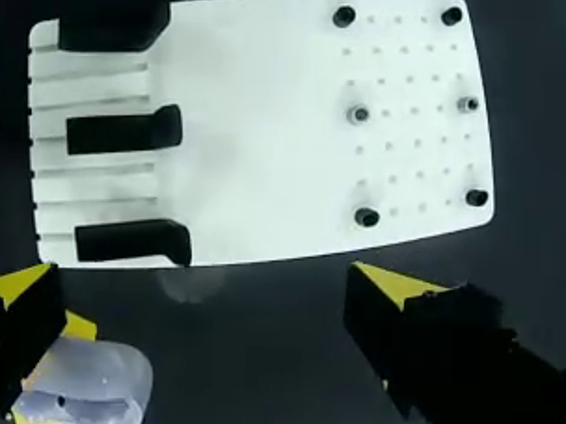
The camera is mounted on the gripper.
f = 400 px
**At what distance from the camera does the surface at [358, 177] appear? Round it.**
roughly 9 in

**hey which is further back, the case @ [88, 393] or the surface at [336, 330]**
the surface at [336, 330]

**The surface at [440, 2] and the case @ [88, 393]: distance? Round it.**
roughly 11 in

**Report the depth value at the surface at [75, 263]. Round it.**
roughly 8 in

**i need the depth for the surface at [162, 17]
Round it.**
roughly 7 in

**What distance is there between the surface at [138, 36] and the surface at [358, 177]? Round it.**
roughly 6 in

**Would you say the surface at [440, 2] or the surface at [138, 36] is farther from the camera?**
the surface at [440, 2]

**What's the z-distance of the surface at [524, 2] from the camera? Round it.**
roughly 9 in

